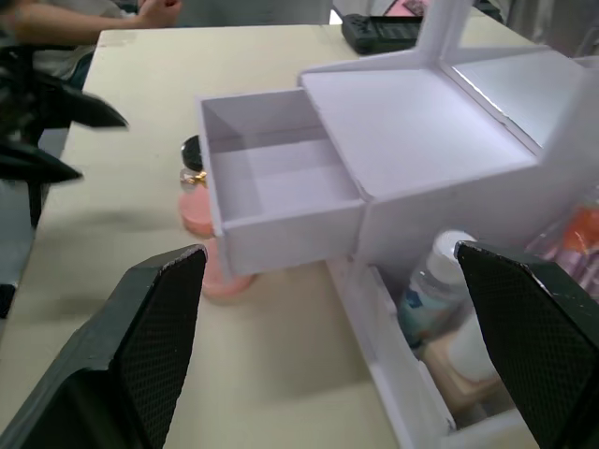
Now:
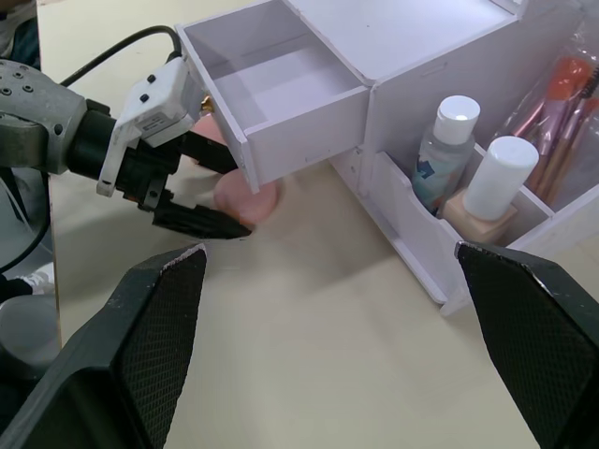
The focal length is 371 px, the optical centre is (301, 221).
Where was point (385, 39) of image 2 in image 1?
[395, 155]
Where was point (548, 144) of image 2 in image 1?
hidden
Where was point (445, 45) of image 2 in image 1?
[456, 174]
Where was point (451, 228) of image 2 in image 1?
[429, 377]
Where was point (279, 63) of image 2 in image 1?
[291, 149]
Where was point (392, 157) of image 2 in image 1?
[384, 273]
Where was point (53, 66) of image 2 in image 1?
hidden
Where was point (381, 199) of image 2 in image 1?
[365, 314]
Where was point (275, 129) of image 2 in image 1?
[256, 228]
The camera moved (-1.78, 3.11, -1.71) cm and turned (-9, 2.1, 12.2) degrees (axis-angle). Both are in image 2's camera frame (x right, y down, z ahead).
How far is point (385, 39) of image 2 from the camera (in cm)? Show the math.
Match in image 1: (395, 155)
Lens distortion: small
Corrected for the turn = (395, 155) rotated by (9, -2.1, -12.2) degrees = (362, 76)
Disparity in y = 76 - 39 = 37 px
Pixels from centre = 76 - 221 = -145 px
Depth = (focal length * move down - pixels from centre * move ahead) / disparity = (371 * 3.11 - (-145) * (-1.71)) / 37 = (1153.81 - 247.95) / 37 = 905.86 / 37 = 24.5 cm
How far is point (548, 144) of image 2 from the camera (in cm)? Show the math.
Match in image 1: hidden, so can't triangulate
Estimated depth ~ 26.7 cm
